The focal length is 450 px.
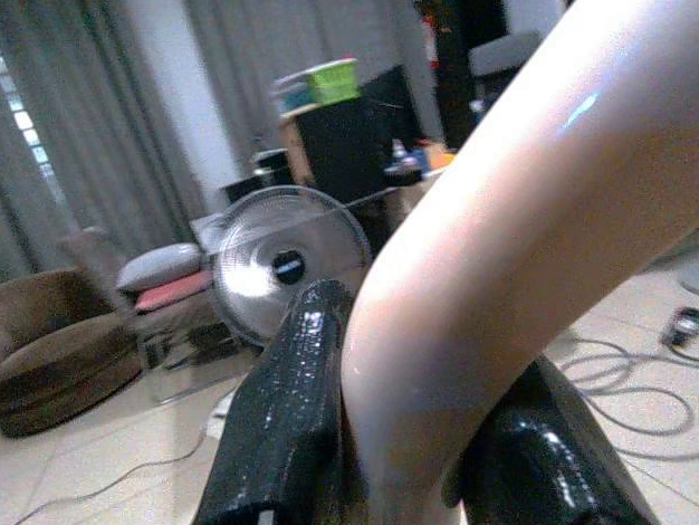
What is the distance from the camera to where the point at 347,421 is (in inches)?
2.47

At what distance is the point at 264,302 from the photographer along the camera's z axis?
1122 mm

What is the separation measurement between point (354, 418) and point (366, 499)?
0.014 metres

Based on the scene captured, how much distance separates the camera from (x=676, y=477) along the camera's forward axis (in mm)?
919

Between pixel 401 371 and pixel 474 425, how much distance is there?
0.013 m

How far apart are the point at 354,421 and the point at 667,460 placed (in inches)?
46.53

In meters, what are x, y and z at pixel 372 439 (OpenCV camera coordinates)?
(0.003, 0.024, 0.061)

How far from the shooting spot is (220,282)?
1118mm

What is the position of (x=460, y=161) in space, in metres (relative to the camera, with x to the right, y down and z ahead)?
(0.015, -0.014, 0.061)

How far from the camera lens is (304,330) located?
7.2 centimetres

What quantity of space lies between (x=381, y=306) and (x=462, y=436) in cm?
2.0

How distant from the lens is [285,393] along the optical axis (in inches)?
2.37

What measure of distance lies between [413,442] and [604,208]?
3.9 centimetres

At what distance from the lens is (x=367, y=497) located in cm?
6.6

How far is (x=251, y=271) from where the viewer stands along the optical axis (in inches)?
44.30

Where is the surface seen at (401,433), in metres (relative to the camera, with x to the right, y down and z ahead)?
(0.007, 0.023, 0.060)

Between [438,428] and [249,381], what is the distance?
0.089 feet

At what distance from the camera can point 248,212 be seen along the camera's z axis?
1.157m
